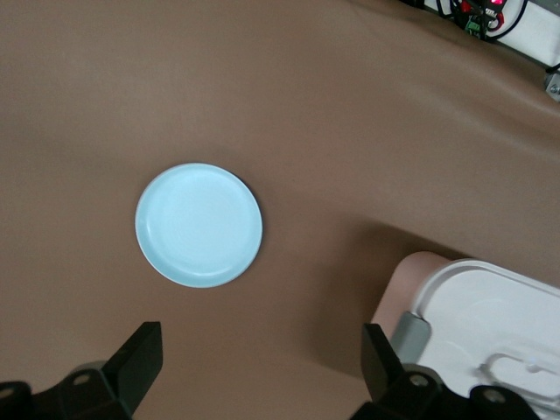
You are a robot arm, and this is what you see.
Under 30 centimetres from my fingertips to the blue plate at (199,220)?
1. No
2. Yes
1
